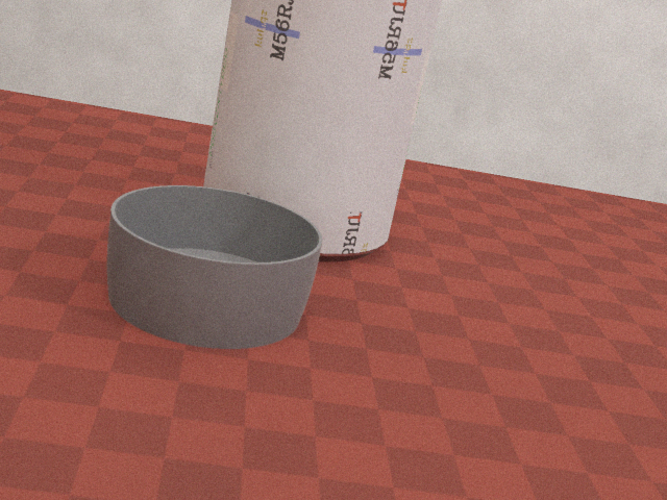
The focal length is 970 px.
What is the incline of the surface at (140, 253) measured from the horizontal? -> 89 deg
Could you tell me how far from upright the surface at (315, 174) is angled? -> 0 deg
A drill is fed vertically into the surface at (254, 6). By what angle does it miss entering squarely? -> 90 deg
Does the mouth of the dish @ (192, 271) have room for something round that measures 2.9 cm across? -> yes
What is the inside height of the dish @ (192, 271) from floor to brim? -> 2.1 cm
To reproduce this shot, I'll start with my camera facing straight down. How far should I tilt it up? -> 70 deg
